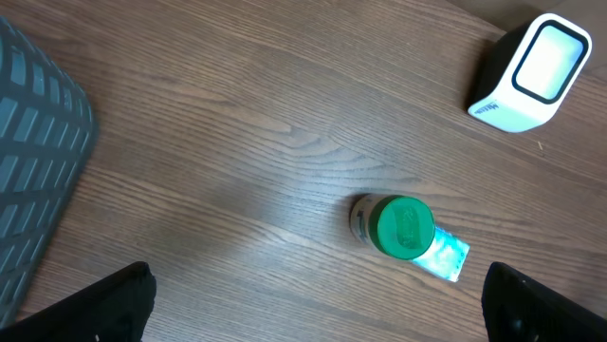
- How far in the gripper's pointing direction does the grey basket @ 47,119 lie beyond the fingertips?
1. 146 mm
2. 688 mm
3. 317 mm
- 1
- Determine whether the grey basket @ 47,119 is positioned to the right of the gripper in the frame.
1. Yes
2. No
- 2
